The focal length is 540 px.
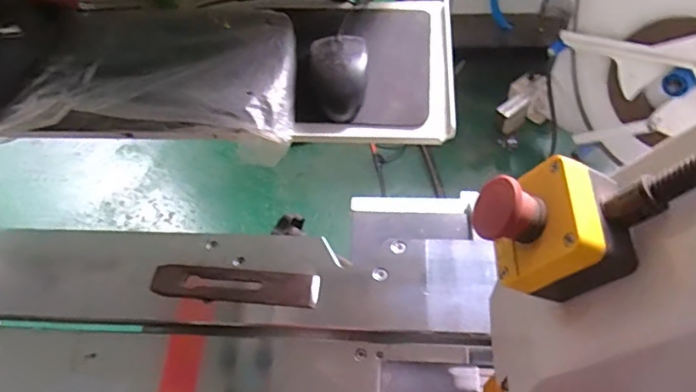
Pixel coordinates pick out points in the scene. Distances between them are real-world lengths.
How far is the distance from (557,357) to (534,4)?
1869 millimetres

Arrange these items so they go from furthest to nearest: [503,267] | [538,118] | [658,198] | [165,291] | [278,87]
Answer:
[538,118] > [165,291] > [278,87] > [503,267] > [658,198]

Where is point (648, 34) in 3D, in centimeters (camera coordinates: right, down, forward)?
(76.9, -41.4, 138.4)

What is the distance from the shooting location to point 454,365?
0.553 m

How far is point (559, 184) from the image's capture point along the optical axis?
318mm

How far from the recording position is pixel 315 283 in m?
0.591

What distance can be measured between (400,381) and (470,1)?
1.701 m

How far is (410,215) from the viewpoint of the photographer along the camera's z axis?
1079 millimetres

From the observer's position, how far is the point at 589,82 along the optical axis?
1.609 metres

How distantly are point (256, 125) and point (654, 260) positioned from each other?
1.130 feet

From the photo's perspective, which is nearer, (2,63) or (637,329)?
(637,329)

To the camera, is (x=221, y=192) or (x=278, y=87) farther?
(x=221, y=192)

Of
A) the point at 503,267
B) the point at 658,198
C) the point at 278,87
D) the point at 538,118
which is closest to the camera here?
the point at 658,198

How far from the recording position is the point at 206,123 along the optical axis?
0.516m

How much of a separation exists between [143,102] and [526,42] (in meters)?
1.800

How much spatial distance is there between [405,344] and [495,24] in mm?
1685

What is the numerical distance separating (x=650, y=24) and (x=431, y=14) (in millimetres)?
1015

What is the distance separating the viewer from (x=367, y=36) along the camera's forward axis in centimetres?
59.6

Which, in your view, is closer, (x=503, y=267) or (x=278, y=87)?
(x=503, y=267)

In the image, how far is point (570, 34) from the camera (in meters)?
1.594

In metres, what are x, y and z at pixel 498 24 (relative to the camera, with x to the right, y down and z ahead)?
(0.552, -0.630, 1.980)

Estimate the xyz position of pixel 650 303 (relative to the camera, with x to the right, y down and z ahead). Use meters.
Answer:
(0.168, 0.060, 0.300)

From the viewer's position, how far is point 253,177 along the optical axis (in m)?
1.908
